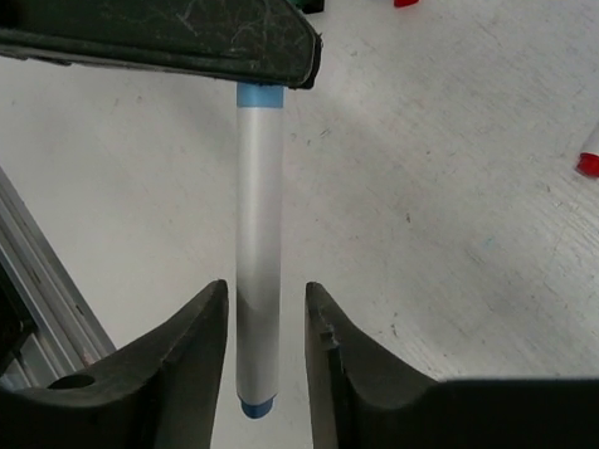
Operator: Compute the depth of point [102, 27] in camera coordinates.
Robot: Its depth is about 0.114 meters.
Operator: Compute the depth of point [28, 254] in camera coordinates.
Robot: Its depth is about 0.385 meters.
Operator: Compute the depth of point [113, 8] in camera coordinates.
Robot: Its depth is about 0.114 meters.
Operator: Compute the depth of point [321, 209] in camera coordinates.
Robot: Its depth is about 0.273 meters.
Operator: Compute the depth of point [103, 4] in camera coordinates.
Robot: Its depth is about 0.113 meters.
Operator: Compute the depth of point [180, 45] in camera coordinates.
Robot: Its depth is about 0.116 meters.
